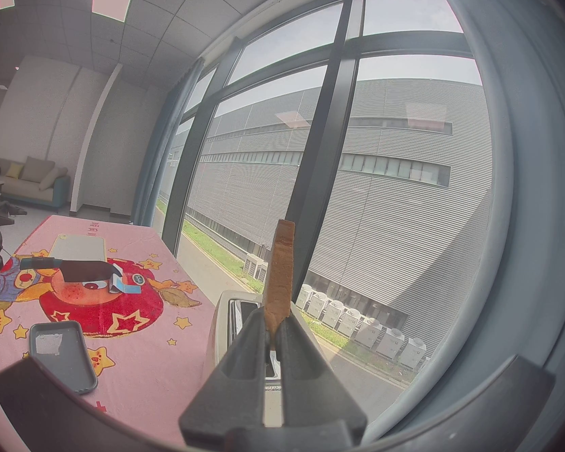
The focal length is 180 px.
The spot at (238, 75) is at a depth of 1.39 metres.
The distance between the lens and the spot at (170, 244) is 1.57 metres.
Comparing how far the spot at (121, 148) and the spot at (421, 241) are from the camera, the nearer is the spot at (421, 241).
The depth of the spot at (127, 181) is 2.55 metres.
Of the spot at (182, 182) and the spot at (326, 269), the one in front from the camera's view is the spot at (326, 269).
From the spot at (170, 244) to the spot at (121, 148) it is 2.54 metres.
A string stretched from the spot at (127, 181) to the spot at (238, 75) would measure 2.83 metres.
